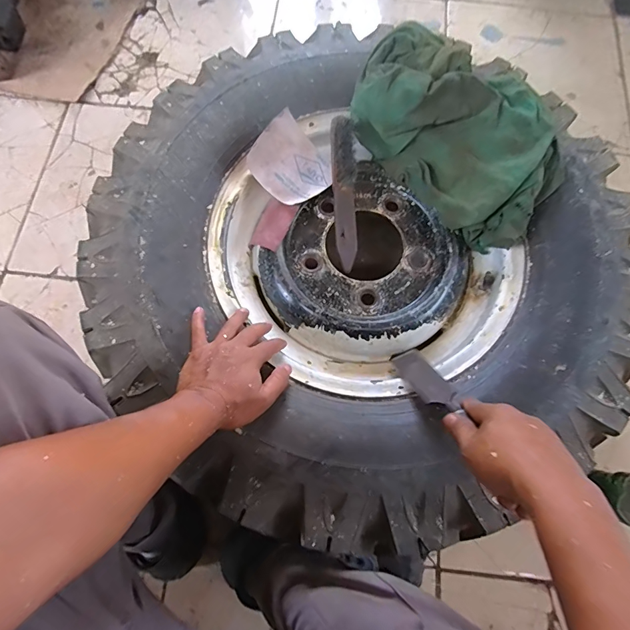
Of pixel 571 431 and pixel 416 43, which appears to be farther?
pixel 416 43

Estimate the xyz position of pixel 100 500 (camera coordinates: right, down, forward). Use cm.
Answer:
(-13.7, 11.9, 25.1)

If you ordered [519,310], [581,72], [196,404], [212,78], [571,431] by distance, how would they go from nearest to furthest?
[196,404]
[571,431]
[519,310]
[212,78]
[581,72]

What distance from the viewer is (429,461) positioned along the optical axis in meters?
0.43

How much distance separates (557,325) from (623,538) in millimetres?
315

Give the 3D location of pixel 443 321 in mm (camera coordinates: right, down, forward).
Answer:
(181, 10, 551)

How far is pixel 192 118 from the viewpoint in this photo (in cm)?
56.5

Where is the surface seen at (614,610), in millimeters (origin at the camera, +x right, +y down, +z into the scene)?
(154, 152, 202)

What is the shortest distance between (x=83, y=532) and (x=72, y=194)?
73.1 centimetres

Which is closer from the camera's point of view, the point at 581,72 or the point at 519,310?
the point at 519,310

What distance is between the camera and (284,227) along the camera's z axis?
558 millimetres

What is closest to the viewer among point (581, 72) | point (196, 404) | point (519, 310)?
point (196, 404)

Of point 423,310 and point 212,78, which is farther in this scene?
point 212,78

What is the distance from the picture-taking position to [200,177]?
55.4 centimetres

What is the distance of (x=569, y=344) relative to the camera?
18.77 inches

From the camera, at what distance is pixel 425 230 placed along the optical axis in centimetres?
58.6

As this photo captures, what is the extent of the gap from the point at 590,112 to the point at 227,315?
35.66 inches

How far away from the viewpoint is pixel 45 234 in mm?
746

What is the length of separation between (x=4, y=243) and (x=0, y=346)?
61.3cm

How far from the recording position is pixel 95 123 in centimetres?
82.2

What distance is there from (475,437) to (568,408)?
0.20 m

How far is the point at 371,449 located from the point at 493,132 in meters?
0.46

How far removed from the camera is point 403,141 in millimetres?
578
